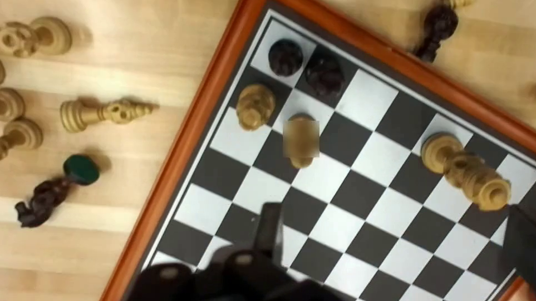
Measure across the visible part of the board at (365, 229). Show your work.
Real size: about 36.0 cm
Edges: (175, 141), (507, 295)
Size in pixels = sqrt((507 - 175)^2 + (295 - 141)^2) = 366 px
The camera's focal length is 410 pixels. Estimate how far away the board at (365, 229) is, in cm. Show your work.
Depth = focal length * real size / size in pixels = 410 * 36.0 / 366 = 40.3 cm
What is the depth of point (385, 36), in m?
0.35
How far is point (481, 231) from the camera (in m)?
0.39
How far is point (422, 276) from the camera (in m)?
0.41
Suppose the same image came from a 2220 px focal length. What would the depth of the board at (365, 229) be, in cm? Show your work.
Depth = focal length * real size / size in pixels = 2220 * 36.0 / 366 = 218.4 cm
